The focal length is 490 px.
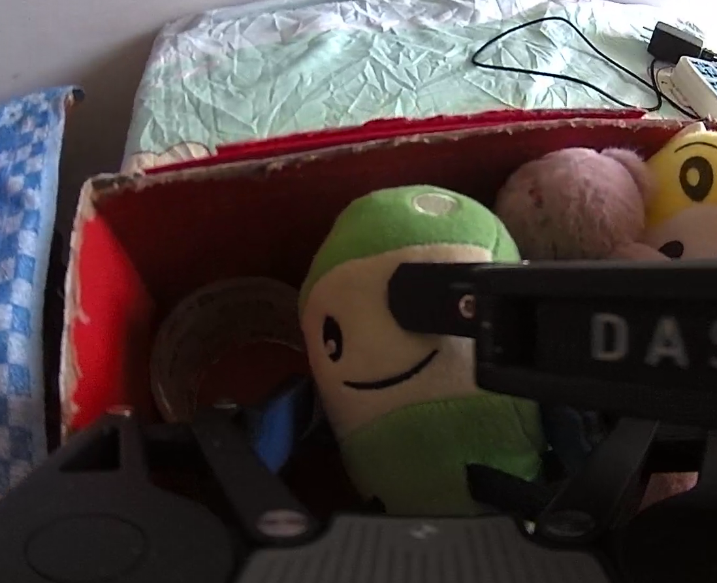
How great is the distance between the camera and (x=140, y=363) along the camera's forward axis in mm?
181

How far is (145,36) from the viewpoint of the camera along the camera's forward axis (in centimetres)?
47.5

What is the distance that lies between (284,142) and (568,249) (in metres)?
0.109

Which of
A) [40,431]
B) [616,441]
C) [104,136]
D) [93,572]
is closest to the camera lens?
[93,572]

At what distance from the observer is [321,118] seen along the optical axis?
371mm

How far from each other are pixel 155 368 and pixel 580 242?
175 millimetres

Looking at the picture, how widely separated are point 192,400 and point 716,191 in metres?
0.257

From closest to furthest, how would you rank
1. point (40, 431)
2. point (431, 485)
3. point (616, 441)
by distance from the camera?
point (616, 441) < point (431, 485) < point (40, 431)

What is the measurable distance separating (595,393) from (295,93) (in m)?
0.382

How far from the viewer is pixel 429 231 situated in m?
0.136

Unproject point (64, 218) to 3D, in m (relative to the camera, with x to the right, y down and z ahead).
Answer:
(-0.466, -0.104, 0.655)

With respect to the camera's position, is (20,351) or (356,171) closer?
(356,171)

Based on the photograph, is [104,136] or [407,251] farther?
[104,136]

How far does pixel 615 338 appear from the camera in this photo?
60mm

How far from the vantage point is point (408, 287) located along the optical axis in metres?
0.124

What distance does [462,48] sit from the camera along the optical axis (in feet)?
1.447

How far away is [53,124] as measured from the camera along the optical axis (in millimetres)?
387

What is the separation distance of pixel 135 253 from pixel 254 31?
35.6 cm

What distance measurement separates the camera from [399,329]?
12.9cm

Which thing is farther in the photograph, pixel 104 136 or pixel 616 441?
pixel 104 136

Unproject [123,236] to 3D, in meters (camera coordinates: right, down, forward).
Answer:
(-0.094, -0.020, 0.176)

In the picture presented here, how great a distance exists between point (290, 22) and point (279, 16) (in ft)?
0.063

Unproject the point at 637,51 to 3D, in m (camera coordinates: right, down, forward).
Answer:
(0.336, -0.297, 0.474)
